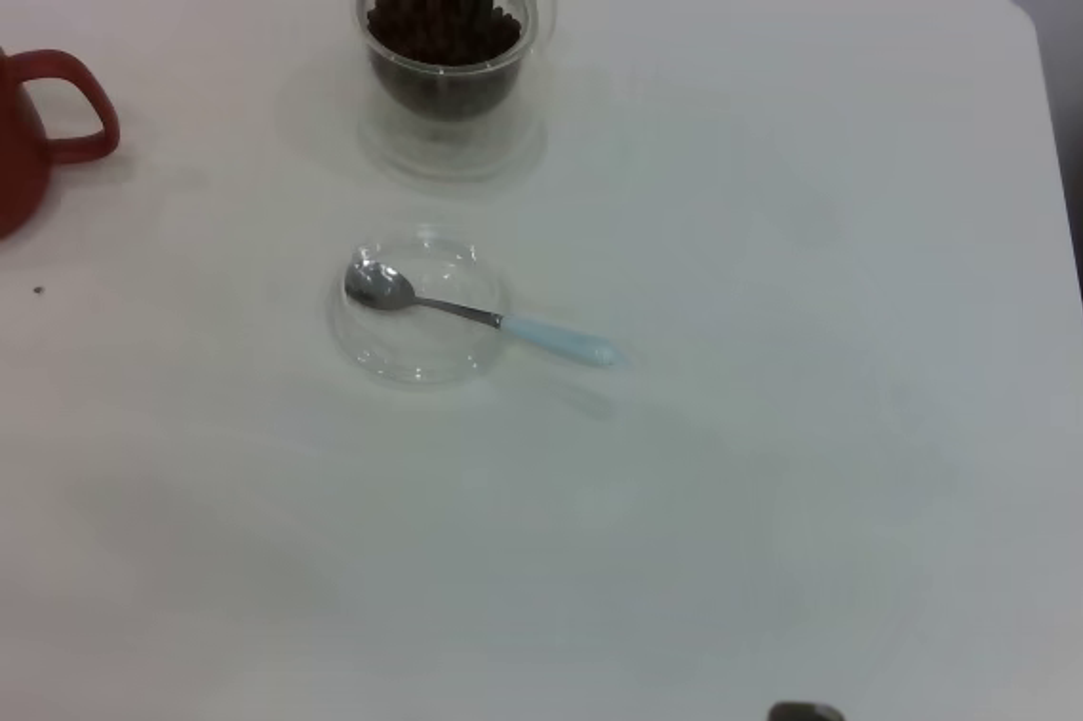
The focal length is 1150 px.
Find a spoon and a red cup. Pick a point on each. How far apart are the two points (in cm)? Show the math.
Spoon: pixel (374, 284), depth ≈ 55.6 cm
Red cup: pixel (27, 153), depth ≈ 53.4 cm
Difference across the image ≈ 16.3 cm
Depth difference = 55.6 - 53.4 = 2.2 cm
Total distance = √(difference across the image² + depth difference²) = √(16.3² + 2.2²) = 16.4 cm
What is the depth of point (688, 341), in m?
0.565
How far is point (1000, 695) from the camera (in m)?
0.495
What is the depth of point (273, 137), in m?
0.595
